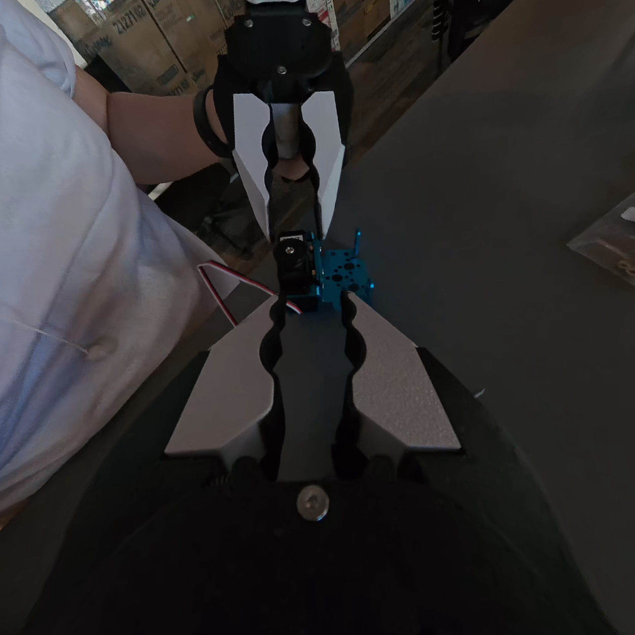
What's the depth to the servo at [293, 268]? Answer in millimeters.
155 millimeters.
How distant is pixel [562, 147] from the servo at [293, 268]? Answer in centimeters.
22.0 centimeters.
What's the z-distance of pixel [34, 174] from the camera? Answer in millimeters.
177 millimeters.
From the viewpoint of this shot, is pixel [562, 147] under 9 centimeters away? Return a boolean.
False
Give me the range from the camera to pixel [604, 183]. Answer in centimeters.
17.4 centimeters.
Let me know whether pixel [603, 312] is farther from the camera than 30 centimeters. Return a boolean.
False
